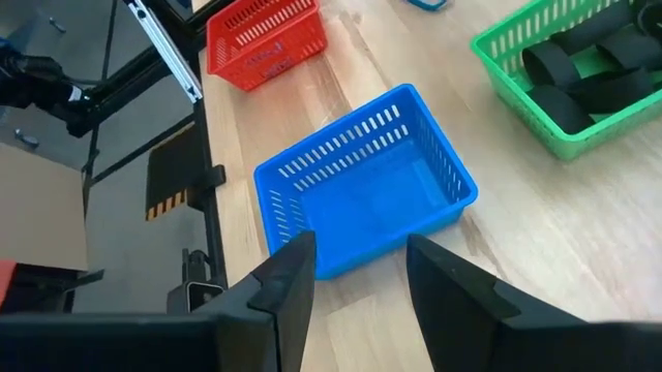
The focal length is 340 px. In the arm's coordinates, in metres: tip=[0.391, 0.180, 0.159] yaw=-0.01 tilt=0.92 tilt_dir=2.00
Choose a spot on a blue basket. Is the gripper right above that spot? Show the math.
Blue basket: at (368, 184)
Going straight down, the gripper lands at: (458, 301)
Offset right in the image ~ -0.062 m
Offset up in the image ~ 0.105 m
Image right, in the arm's axes = (cos(yaw), sin(yaw)) = (cos(-0.01), sin(-0.01)) = (1.000, -0.010)
Image up, in the arm's axes = (-sin(yaw), cos(yaw)) = (0.010, 1.000)
Move = offset right * image right + offset up * image up = -0.062 * (1.000, -0.010) + 0.105 * (0.010, 1.000) = (-0.061, 0.106) m
Goal = tip + move = (0.391, 0.180) + (-0.061, 0.106) = (0.330, 0.286) m
Length of the move = sqrt((-0.061)**2 + 0.106**2) = 0.122 m
Lined up (within 0.02 m)? 0.122 >= 0.02, so no
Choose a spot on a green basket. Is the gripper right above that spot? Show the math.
Green basket: at (550, 16)
Going straight down, the gripper lands at: (458, 301)
Offset right in the image ~ 0.104 m
Offset up in the image ~ 0.199 m
Image right, in the arm's axes = (cos(yaw), sin(yaw)) = (cos(-0.01), sin(-0.01)) = (1.000, -0.010)
Image up, in the arm's axes = (-sin(yaw), cos(yaw)) = (0.010, 1.000)
Move = offset right * image right + offset up * image up = 0.104 * (1.000, -0.010) + 0.199 * (0.010, 1.000) = (0.106, 0.198) m
Goal = tip + move = (0.391, 0.180) + (0.106, 0.198) = (0.497, 0.378) m
Length of the move = sqrt(0.106**2 + 0.198**2) = 0.225 m
Lined up (within 0.02 m)? 0.225 >= 0.02, so no
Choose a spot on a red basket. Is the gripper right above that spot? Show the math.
Red basket: at (261, 29)
Going straight down, the gripper lands at: (458, 301)
Offset right in the image ~ -0.204 m
Offset up in the image ~ 0.371 m
Image right, in the arm's axes = (cos(yaw), sin(yaw)) = (cos(-0.01), sin(-0.01)) = (1.000, -0.010)
Image up, in the arm's axes = (-sin(yaw), cos(yaw)) = (0.010, 1.000)
Move = offset right * image right + offset up * image up = -0.204 * (1.000, -0.010) + 0.371 * (0.010, 1.000) = (-0.200, 0.373) m
Goal = tip + move = (0.391, 0.180) + (-0.200, 0.373) = (0.191, 0.553) m
Length of the move = sqrt((-0.200)**2 + 0.373**2) = 0.423 m
Lined up (within 0.02 m)? 0.423 >= 0.02, so no
